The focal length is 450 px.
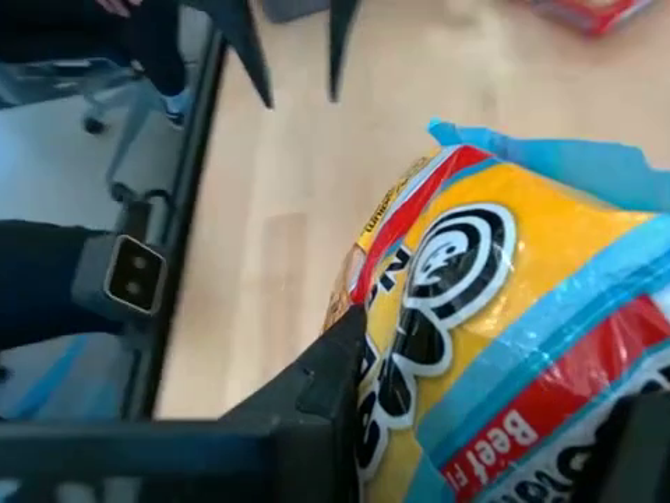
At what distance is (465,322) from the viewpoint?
6.5 centimetres

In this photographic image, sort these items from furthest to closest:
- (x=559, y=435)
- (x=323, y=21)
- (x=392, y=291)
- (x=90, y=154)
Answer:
(x=90, y=154) → (x=323, y=21) → (x=392, y=291) → (x=559, y=435)

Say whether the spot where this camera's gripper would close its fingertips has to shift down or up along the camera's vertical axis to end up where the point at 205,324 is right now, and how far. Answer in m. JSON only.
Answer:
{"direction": "down", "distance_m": 0.031}

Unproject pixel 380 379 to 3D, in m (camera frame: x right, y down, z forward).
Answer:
(0.008, 0.021, 0.075)

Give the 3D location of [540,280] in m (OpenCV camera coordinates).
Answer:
(0.029, 0.004, 0.062)

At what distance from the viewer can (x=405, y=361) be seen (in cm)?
7.0

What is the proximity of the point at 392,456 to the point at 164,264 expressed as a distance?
28.9cm

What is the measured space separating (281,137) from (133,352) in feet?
0.638

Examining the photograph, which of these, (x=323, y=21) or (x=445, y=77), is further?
(x=323, y=21)

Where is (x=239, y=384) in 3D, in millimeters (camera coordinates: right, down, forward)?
(-58, 82, 284)

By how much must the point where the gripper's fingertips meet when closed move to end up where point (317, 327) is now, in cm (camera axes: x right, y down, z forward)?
(-3.0, 2.9, 17.8)

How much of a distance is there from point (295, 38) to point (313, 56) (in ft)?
0.116

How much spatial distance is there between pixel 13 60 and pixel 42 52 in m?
0.069

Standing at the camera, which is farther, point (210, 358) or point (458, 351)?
point (210, 358)

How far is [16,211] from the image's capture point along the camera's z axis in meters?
1.535

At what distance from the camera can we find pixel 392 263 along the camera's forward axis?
93 mm

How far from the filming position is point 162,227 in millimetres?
356

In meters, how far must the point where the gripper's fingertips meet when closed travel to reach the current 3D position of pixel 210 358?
0.221

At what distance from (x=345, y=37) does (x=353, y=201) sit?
107 mm

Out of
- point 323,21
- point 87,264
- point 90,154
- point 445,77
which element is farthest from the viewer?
point 90,154

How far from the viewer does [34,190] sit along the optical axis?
5.116 feet

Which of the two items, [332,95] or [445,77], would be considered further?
[445,77]

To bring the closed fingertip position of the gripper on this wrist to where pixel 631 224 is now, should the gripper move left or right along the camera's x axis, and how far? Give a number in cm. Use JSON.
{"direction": "right", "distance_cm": 2.3}

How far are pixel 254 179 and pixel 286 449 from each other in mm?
336

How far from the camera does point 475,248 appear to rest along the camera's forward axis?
0.231 ft

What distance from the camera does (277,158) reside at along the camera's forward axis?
364 millimetres

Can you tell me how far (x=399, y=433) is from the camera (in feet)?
0.226
